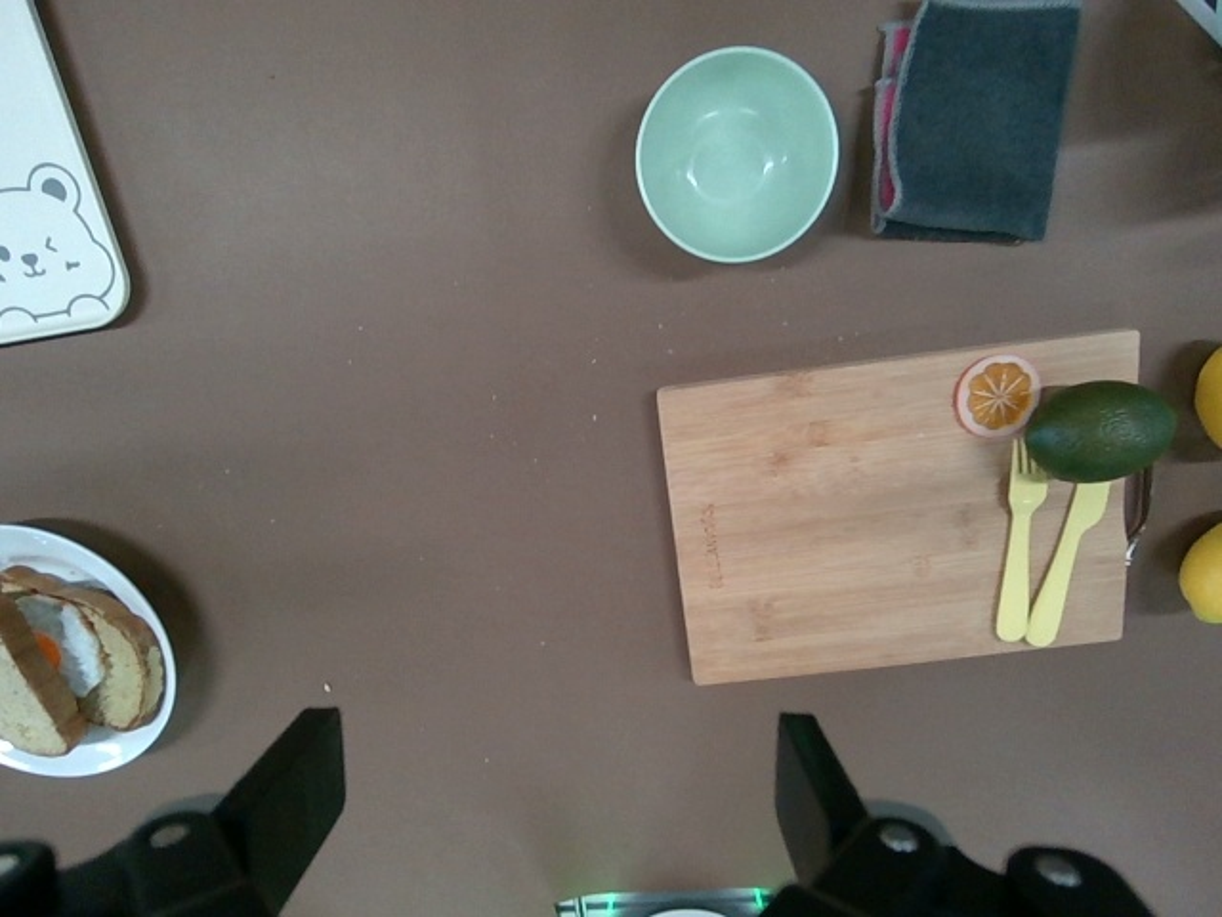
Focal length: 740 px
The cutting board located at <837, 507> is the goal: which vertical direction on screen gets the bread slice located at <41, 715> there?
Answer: up
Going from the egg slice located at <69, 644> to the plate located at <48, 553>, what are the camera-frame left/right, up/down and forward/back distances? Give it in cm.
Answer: left by 1.6 cm, then up by 7.1 cm, then back by 0.1 cm
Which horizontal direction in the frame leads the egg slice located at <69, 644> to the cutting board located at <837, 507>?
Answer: right
